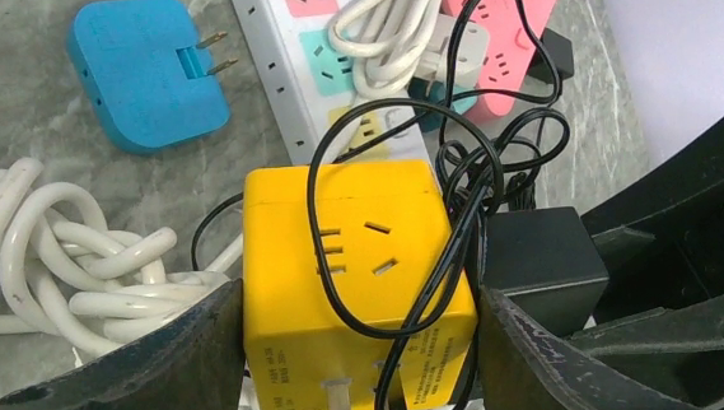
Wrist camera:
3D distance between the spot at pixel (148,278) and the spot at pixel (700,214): 8.1 inches
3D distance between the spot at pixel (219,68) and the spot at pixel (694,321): 8.7 inches
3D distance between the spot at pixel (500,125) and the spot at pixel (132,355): 15.2 inches
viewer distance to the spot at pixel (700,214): 7.6 inches
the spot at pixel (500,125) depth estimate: 17.2 inches
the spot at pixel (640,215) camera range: 7.5 inches
